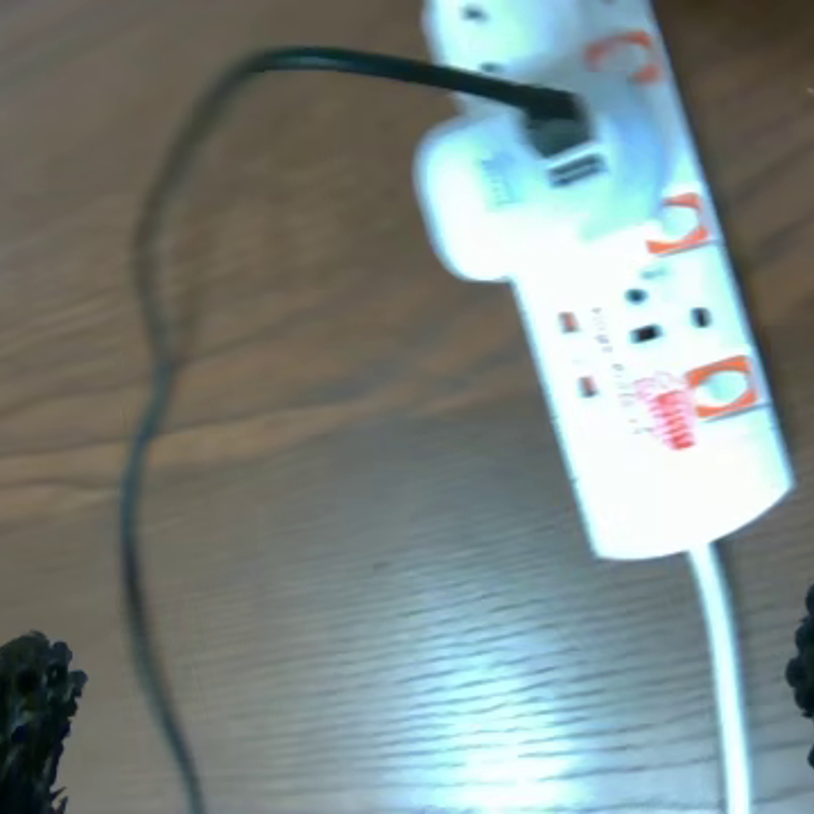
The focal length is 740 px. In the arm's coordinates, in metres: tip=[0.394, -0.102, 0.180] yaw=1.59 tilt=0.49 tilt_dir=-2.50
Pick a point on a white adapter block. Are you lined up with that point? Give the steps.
White adapter block: at (586, 224)
Spot straight below the gripper: (554, 480)
Gap right in the image ≈ 0.014 m
Gap up in the image ≈ 0.082 m
Image right, in the arm's axes = (cos(yaw), sin(yaw)) = (cos(1.59), sin(1.59)) = (-0.019, 1.000)
Image up, in the arm's axes = (-sin(yaw), cos(yaw)) = (-1.000, -0.019)
Move = gap right × image right + gap up × image up = 0.014 × (-0.019, 1.000) + 0.082 × (-1.000, -0.019) = (-0.082, 0.012) m
New position = tip + move = (0.394, -0.102) + (-0.082, 0.012) = (0.312, -0.090) m
Distance to move = √((-0.082)² + 0.012²) = 0.083 m
Lined up (within 0.02 m)? 0.083 ≥ 0.02, so no
